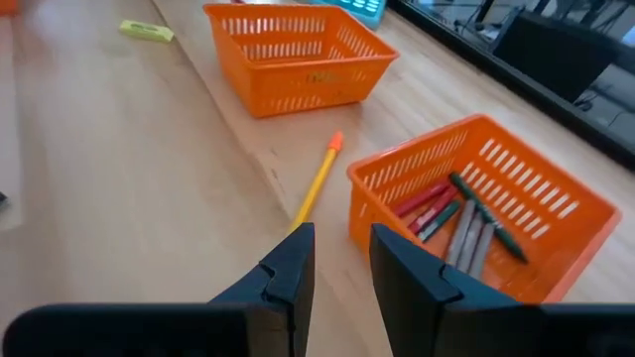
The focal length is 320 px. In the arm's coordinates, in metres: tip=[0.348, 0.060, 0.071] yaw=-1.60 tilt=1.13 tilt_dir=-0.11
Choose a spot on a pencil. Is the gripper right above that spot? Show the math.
Pencil: pixel (317, 183)
Where the gripper would land: (306, 329)
Offset right in the image ~ 0.004 m
Offset up in the image ~ 0.100 m
Image right, in the arm's axes = (cos(yaw), sin(yaw)) = (cos(-1.60), sin(-1.60)) = (-0.029, -1.000)
Image up, in the arm's axes = (-sin(yaw), cos(yaw)) = (1.000, -0.029)
Move = offset right * image right + offset up * image up = 0.004 * (-0.029, -1.000) + 0.100 * (1.000, -0.029) = (0.100, -0.007) m
Goal = tip + move = (0.348, 0.060) + (0.100, -0.007) = (0.448, 0.053) m
Distance to move = sqrt(0.100**2 + (-0.007)**2) = 0.100 m
Lined up (within 0.02 m)? 0.100 >= 0.02, so no
